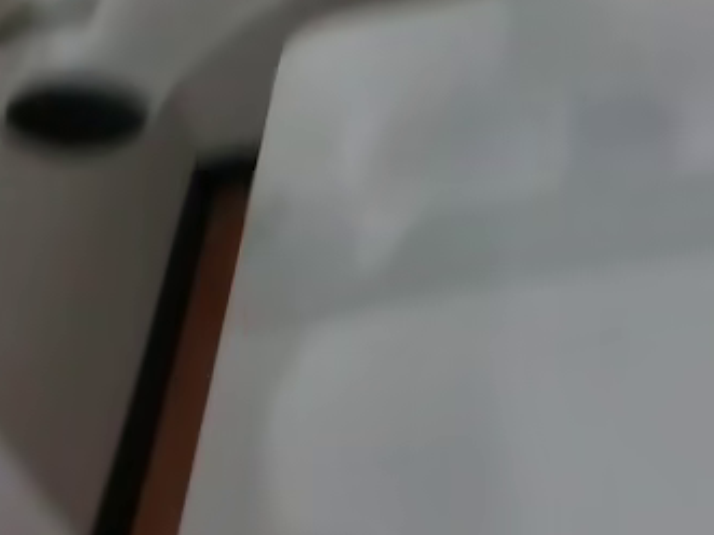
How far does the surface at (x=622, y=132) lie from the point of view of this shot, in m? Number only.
0.603
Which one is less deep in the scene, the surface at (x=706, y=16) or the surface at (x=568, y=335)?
surface at (x=568, y=335)
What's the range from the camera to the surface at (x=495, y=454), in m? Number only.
0.464
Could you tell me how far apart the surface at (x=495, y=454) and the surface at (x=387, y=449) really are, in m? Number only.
0.043
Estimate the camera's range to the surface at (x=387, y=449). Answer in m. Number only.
0.484
